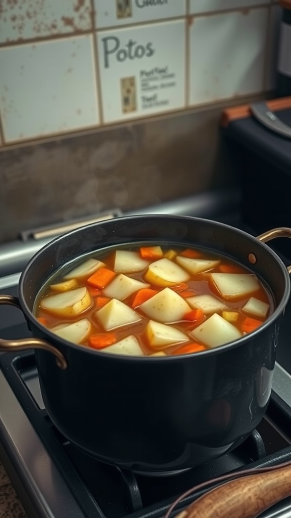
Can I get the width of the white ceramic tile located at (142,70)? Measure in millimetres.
151 mm.
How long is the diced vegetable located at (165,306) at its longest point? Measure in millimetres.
49 mm.
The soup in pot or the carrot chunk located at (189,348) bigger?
The soup in pot.
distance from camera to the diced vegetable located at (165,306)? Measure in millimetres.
998 mm.
